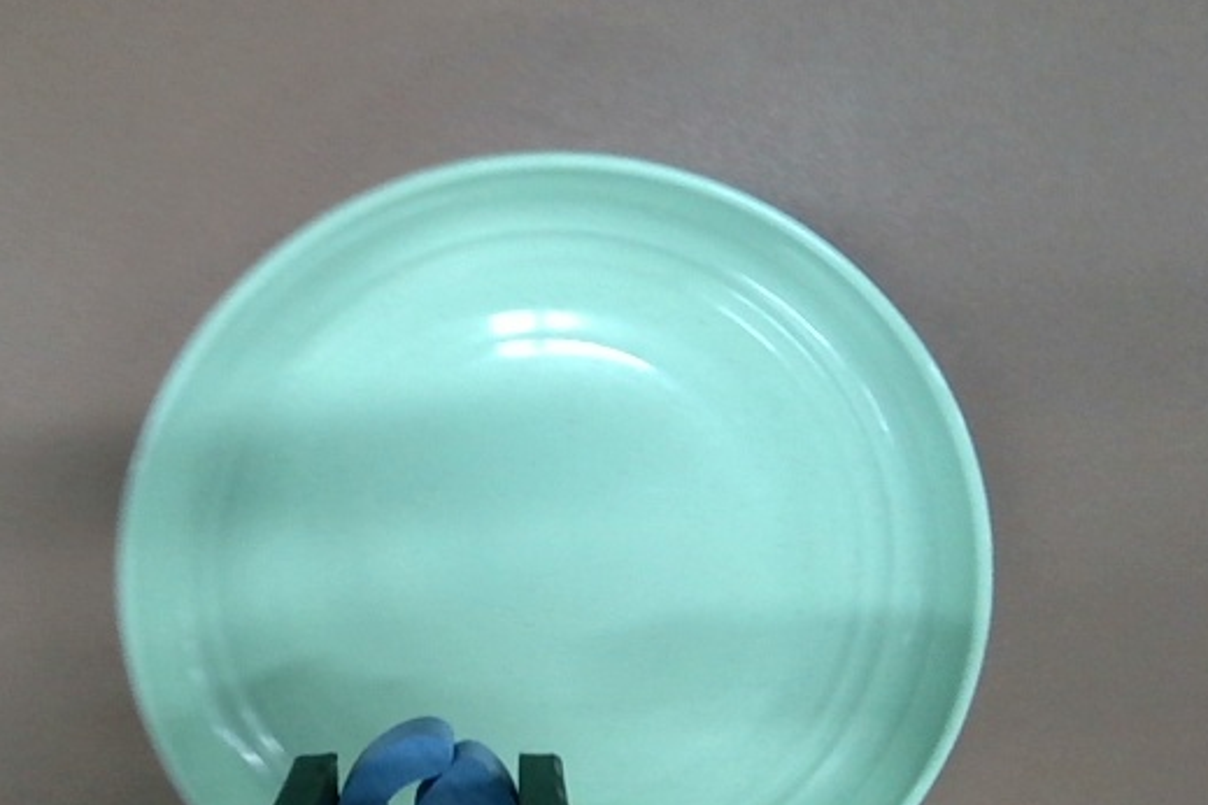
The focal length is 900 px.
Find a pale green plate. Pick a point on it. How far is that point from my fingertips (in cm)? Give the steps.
Where the fingertips would meet: pixel (425, 803), depth ≈ 16.4 cm
Pale green plate: pixel (555, 454), depth ≈ 22.1 cm
Forward = object depth - fingertip depth = 22.1 - 16.4 = 5.7 cm
Right of the fingertips ≈ 2.8 cm
Down from the fingertips ≈ -6.5 cm
Distance = √(forward² + right² + down²) = √(5.7² + 2.8² + (-6.5)²) = 9.1 cm
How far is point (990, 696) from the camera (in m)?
0.232
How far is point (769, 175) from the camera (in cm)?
21.3
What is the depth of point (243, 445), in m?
0.218
